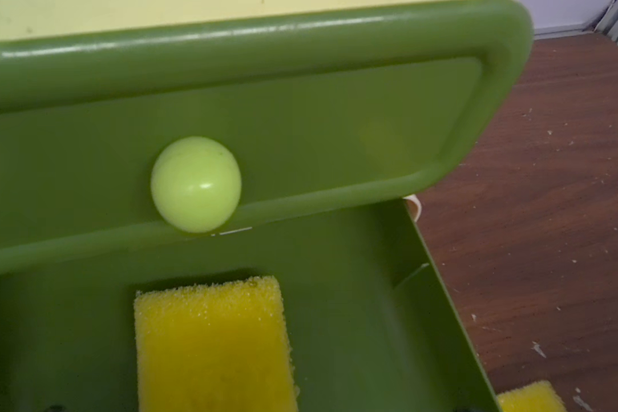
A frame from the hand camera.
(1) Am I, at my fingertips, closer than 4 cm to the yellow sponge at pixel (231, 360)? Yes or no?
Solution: No
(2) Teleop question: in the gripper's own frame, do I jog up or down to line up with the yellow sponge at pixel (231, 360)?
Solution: Down
